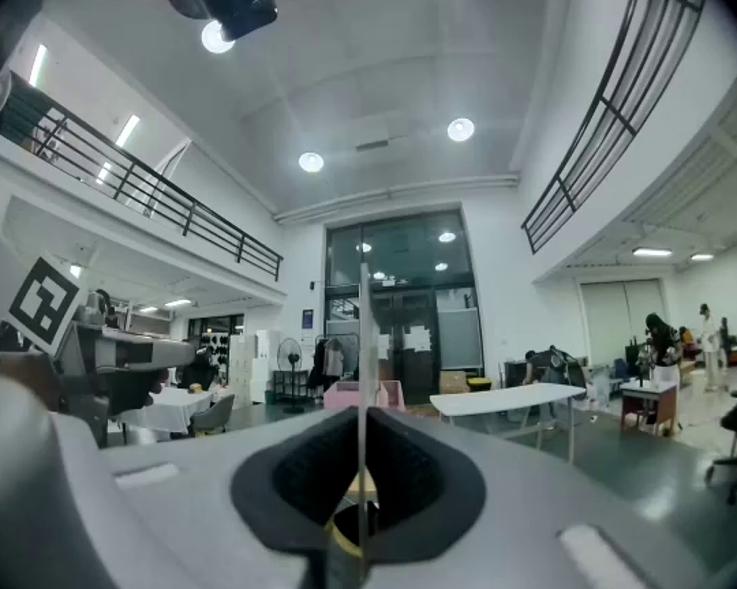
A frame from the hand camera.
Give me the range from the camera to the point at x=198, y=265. around 2.85 m
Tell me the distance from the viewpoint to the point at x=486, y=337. around 3.65 m
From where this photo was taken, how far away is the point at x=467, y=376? around 3.72 m
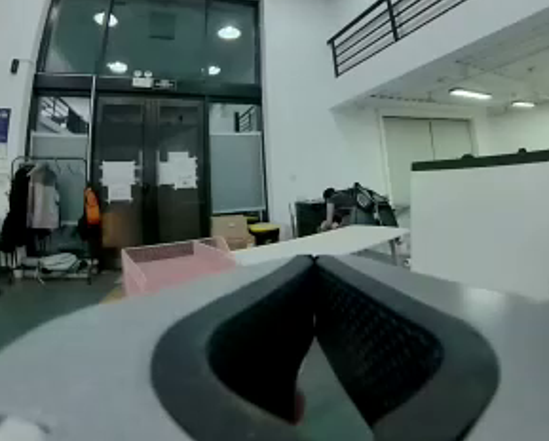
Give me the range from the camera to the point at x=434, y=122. around 5.63 m
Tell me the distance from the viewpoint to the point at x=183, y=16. around 3.83 m
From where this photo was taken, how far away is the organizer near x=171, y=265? around 0.94 m
